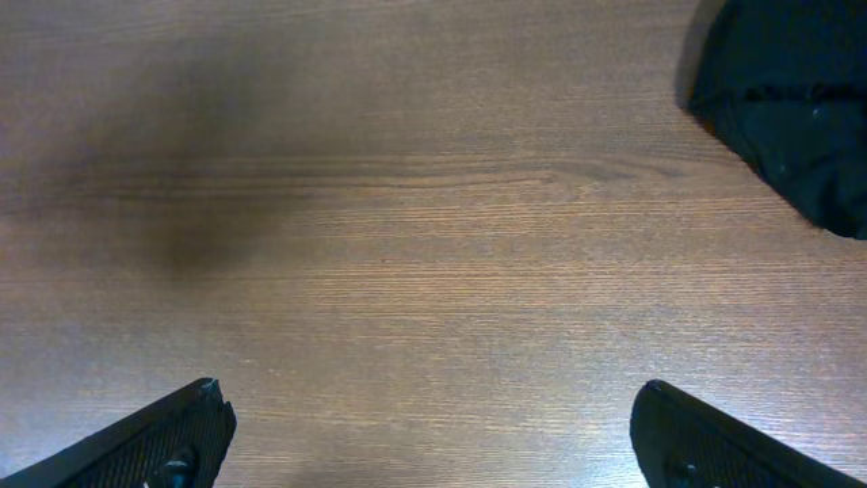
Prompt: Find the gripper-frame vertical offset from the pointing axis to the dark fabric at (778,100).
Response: It's 3.5 centimeters up.

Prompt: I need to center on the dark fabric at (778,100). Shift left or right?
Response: Hmm, right.

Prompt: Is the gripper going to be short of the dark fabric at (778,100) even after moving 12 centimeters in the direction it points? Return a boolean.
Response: True

